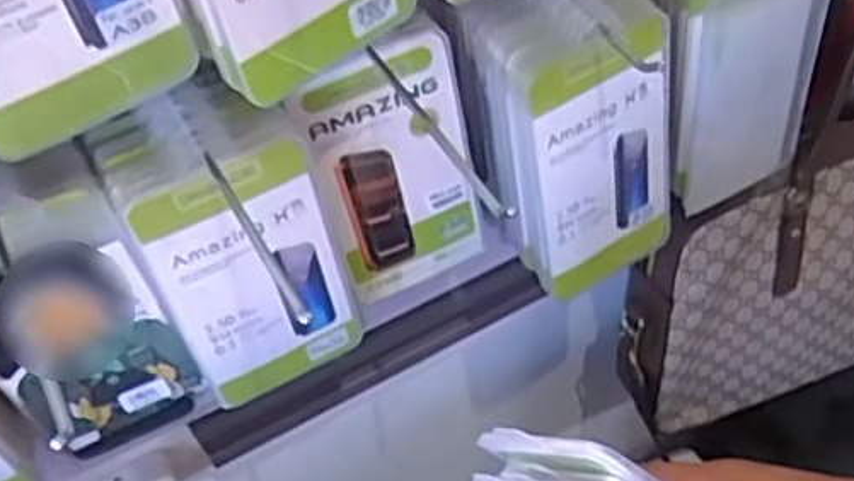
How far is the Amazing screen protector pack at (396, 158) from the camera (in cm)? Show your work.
Opposite edges: (359, 53), (440, 273)
Real span: about 13.0 cm
Apparent span = sqrt((440 - 359)^2 + (273 - 53)^2) = 234 px
Focal length: about 950 px
Depth = focal length * real span / apparent span = 950 * 13.0 / 234 = 52.8 cm
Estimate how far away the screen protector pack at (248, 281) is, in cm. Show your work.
Opposite edges: (157, 127), (284, 385)
Real span: about 14.6 cm
Apparent span = sqrt((284 - 157)^2 + (385 - 127)^2) = 288 px
Depth = focal length * real span / apparent span = 950 * 14.6 / 288 = 48.2 cm
